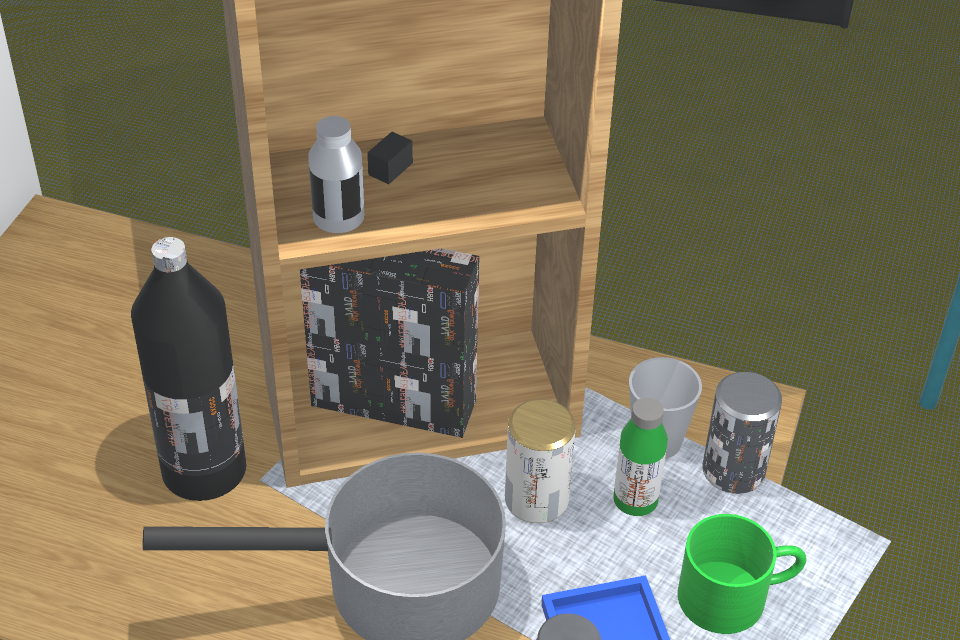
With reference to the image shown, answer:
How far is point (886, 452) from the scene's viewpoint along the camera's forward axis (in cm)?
251.5

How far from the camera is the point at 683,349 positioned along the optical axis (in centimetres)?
266.4

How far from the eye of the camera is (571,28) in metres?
1.434

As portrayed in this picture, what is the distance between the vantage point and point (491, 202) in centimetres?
149.4

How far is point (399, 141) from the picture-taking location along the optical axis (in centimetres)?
151.2

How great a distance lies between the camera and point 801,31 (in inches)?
130.34

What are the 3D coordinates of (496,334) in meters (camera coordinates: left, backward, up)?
(-0.018, -1.793, -0.016)

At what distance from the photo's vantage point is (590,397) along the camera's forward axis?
5.753ft

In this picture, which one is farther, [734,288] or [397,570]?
[734,288]

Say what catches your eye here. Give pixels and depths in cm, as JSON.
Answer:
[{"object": "block", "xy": [390, 157], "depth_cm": 149.5}, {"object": "bottle", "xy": [188, 377], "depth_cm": 151.4}]

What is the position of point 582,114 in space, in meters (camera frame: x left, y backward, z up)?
(-0.092, -1.442, 0.185)

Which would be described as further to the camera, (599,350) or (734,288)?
(734,288)

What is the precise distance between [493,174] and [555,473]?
0.982 ft

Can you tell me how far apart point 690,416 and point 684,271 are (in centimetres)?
116.8

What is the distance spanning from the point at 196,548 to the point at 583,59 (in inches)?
22.22

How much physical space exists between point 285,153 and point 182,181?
1.451 meters

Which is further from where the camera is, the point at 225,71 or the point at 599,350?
the point at 225,71

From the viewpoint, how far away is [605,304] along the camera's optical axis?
2.736 meters
